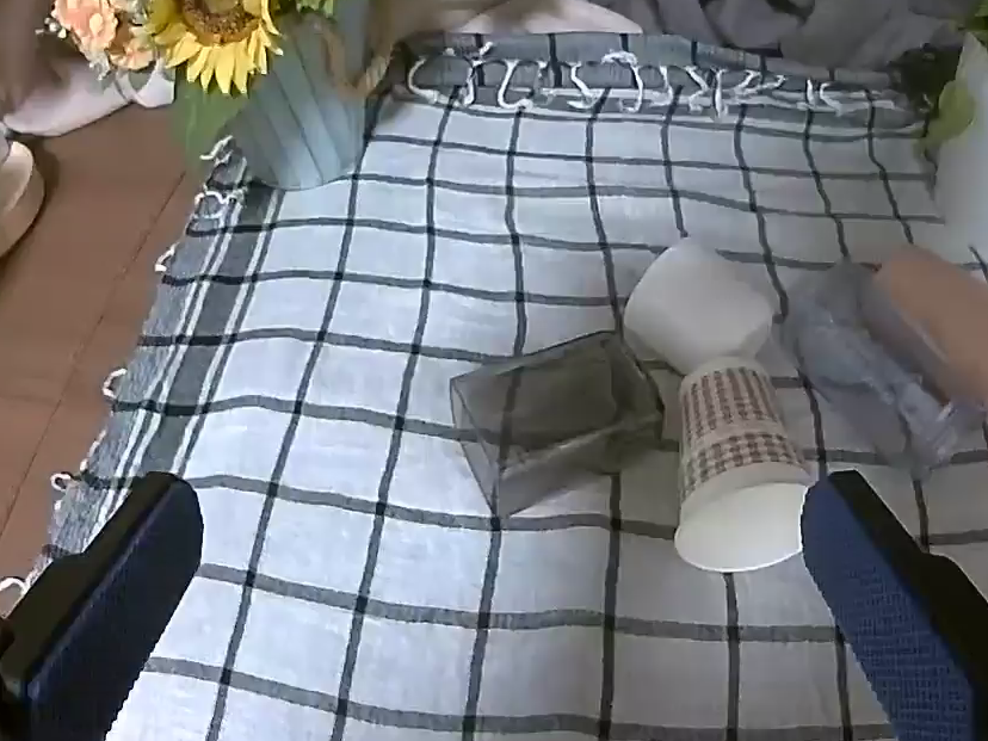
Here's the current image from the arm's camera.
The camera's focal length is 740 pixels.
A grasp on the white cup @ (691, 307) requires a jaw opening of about 7.5 cm.
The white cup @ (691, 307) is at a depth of 38.9 cm.
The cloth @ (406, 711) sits 29.0 cm from the camera.
